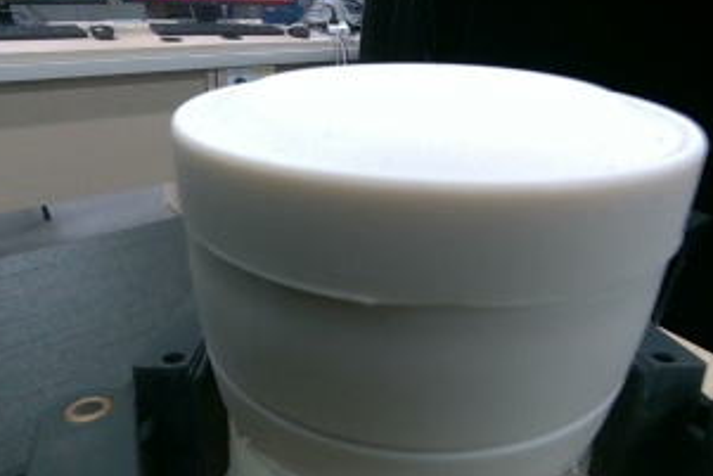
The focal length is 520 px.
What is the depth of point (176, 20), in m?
1.80
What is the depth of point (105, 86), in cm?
141.3
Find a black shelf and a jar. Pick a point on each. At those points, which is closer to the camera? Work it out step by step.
Black shelf: pixel (1, 342), depth ≈ 20.9 cm
Jar: pixel (429, 271), depth ≈ 4.5 cm
Depths: 4.5 < 20.9
Closer to the camera: jar
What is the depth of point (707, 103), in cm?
95.2
